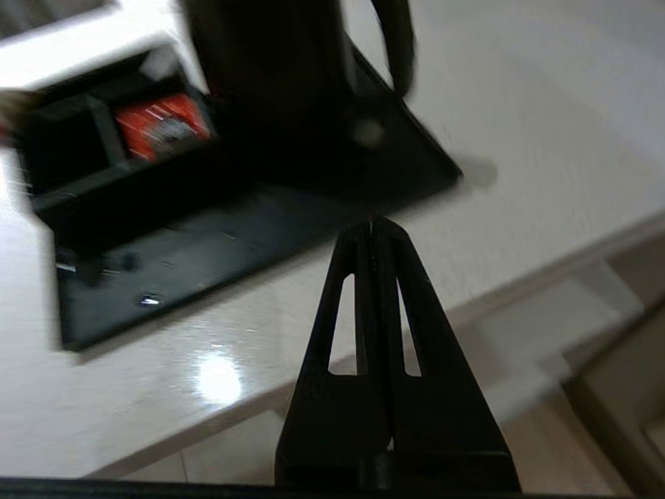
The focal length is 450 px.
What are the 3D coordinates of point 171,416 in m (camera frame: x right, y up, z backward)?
(-0.106, -0.110, -0.299)

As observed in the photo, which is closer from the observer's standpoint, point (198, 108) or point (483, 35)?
point (198, 108)

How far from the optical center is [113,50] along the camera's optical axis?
1.657ft

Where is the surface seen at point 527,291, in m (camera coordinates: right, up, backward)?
(0.150, -0.032, -0.345)

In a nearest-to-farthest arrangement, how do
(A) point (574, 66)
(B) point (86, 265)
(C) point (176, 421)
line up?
1. (C) point (176, 421)
2. (B) point (86, 265)
3. (A) point (574, 66)

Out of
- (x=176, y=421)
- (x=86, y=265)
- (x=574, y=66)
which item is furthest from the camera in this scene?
(x=574, y=66)

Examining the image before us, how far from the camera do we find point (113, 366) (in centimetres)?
31.9

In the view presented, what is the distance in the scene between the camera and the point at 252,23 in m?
0.298

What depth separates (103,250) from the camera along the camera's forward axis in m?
0.371

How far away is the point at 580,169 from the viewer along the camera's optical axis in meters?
0.375

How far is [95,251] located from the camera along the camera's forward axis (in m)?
0.372

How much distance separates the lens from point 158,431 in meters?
0.295

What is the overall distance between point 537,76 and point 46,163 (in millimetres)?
451

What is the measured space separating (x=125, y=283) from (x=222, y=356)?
0.340ft

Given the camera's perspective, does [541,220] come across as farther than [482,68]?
No

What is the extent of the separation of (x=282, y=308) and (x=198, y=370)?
7.2cm

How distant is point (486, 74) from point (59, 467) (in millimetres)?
475

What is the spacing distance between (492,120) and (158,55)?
11.87 inches

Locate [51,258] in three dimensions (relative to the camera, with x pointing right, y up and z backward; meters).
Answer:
(-0.229, -0.007, -0.370)

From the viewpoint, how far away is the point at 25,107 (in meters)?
0.370

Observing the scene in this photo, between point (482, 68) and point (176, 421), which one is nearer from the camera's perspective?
point (176, 421)

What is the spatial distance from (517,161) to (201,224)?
0.271m

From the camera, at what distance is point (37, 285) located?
0.358m
